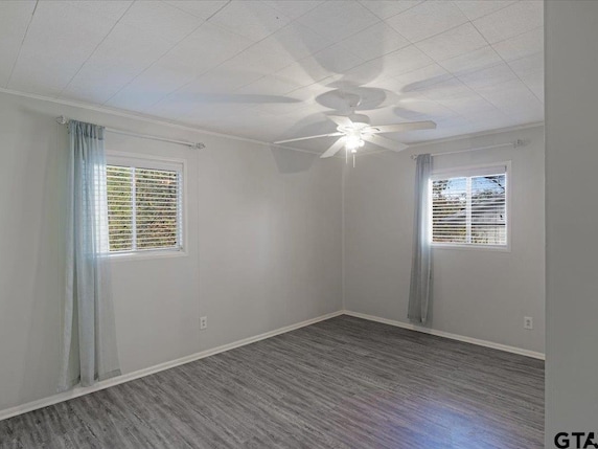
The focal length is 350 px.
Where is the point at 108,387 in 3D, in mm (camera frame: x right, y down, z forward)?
(-1749, 1498, 3305)

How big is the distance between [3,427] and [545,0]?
3896mm

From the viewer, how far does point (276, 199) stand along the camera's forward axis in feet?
15.8

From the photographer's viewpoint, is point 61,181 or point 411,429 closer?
point 411,429

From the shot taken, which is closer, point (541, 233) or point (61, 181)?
point (61, 181)

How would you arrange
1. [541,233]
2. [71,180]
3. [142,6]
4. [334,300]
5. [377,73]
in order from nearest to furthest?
[142,6] < [377,73] < [71,180] < [541,233] < [334,300]

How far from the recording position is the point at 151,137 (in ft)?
11.8

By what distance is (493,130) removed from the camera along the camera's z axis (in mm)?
4064

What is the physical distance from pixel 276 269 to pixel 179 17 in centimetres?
349

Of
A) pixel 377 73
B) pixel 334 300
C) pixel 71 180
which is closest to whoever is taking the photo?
pixel 377 73

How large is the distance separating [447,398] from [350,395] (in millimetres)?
834

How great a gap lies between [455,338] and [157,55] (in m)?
4.42

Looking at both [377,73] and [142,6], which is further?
[377,73]

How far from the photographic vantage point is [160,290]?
371cm

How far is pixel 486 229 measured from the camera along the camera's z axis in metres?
4.26

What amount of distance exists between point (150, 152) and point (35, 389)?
227 centimetres

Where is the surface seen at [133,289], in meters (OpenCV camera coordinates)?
(-1.62, 0.63, 3.52)

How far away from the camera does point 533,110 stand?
10.9ft

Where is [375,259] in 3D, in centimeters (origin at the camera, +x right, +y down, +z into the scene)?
(117, 52, 535)

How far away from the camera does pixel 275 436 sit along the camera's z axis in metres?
2.52

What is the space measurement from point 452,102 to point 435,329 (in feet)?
9.80

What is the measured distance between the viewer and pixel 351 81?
2.57 meters

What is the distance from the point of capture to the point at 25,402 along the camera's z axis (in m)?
2.91
